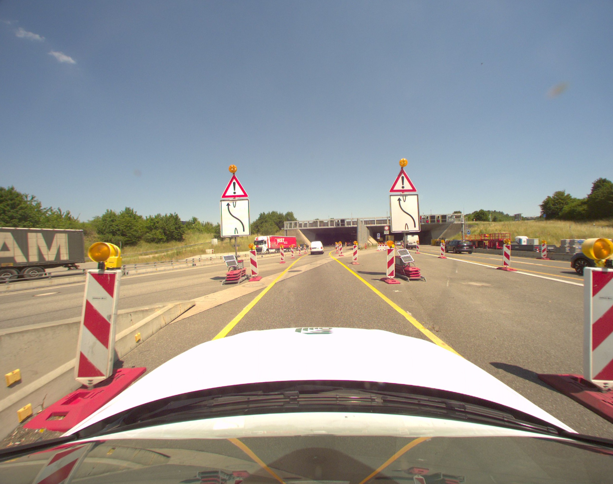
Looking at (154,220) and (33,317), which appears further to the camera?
(154,220)

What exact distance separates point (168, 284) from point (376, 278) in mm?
8928

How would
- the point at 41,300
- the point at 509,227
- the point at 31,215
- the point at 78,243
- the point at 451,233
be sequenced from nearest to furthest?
1. the point at 41,300
2. the point at 78,243
3. the point at 31,215
4. the point at 509,227
5. the point at 451,233

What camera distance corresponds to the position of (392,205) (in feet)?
32.0

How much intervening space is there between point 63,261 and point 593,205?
96.2m

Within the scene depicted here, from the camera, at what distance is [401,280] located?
342 inches

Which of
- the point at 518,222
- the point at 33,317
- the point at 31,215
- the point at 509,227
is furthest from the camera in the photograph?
the point at 518,222

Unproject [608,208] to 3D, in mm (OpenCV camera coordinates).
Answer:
(67310, -7263, 51923)

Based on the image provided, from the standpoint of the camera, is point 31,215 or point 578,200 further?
point 578,200

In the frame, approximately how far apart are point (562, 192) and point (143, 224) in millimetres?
115147

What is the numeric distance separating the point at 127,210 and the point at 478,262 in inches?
2479

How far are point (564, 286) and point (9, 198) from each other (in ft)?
181

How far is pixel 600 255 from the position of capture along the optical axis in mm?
9094

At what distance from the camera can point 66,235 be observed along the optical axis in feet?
64.2

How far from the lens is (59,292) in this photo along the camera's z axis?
1009cm

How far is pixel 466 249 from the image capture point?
2568cm

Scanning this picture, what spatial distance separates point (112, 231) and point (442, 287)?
58085 millimetres

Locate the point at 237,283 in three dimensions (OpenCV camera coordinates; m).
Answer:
(-2.87, 1.65, 9.00)

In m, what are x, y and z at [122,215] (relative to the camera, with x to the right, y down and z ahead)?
(-39.13, -5.10, 47.65)

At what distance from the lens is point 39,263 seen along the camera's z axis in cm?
1804

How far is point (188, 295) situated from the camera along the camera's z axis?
6988mm

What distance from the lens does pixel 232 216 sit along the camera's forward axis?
998cm

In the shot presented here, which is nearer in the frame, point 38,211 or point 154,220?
point 38,211
